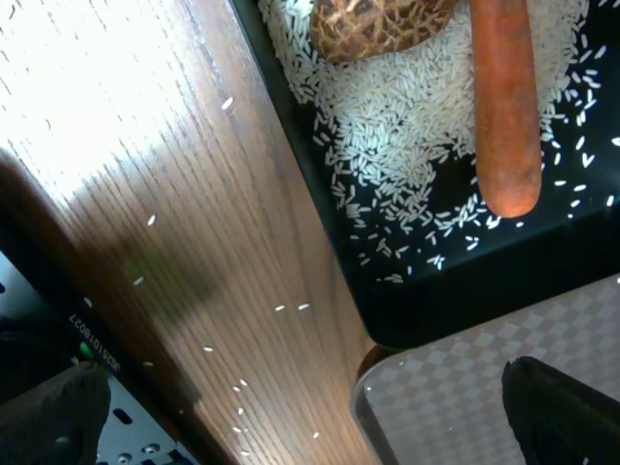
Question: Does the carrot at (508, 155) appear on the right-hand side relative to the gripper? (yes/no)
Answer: Yes

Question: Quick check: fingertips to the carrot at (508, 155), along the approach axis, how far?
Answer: 11.4cm

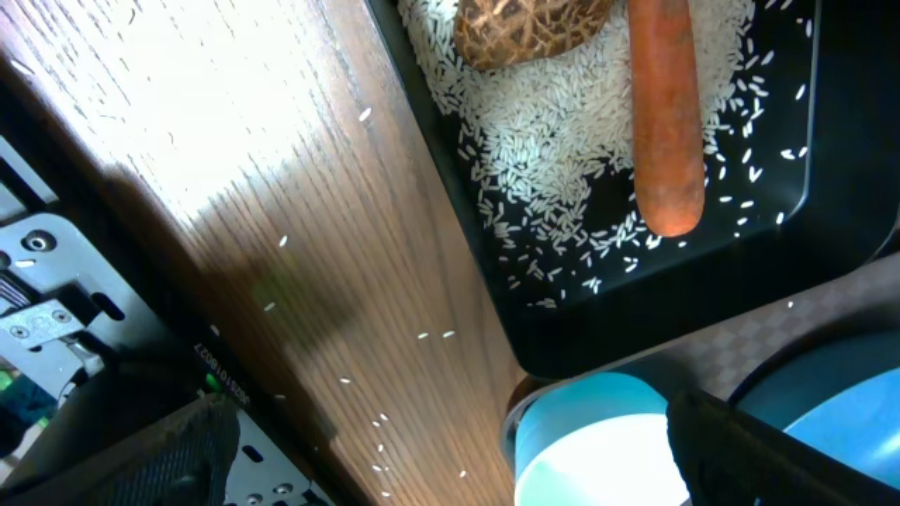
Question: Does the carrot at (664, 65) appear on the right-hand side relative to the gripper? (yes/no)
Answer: Yes

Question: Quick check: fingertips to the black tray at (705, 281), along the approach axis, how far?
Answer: 14.0cm

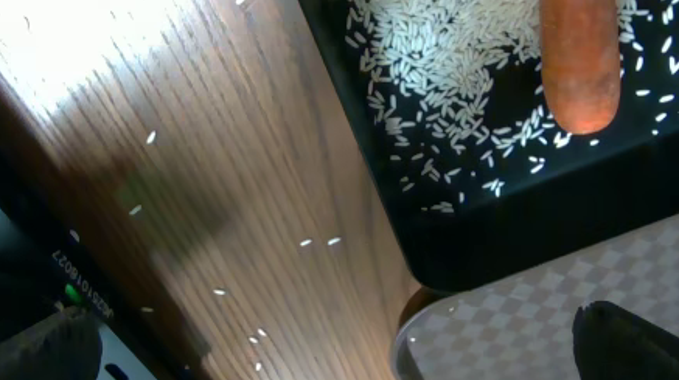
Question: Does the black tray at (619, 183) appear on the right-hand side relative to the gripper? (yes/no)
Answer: Yes

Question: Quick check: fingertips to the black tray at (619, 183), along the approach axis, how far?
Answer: 14.2cm

